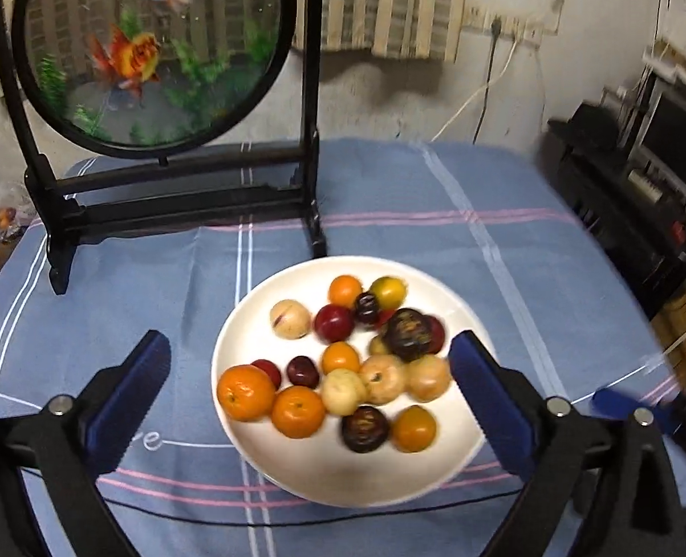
Of the point at column 485, row 192 and the point at column 248, row 127, which is a longer way from the camera? -> the point at column 248, row 127
How much depth separates the point at column 417, row 360 from the point at column 563, row 268? -> about 5 inches
Tell me how far into the scene the point at column 593, row 327 sits, measured from the camera. -> about 14 inches
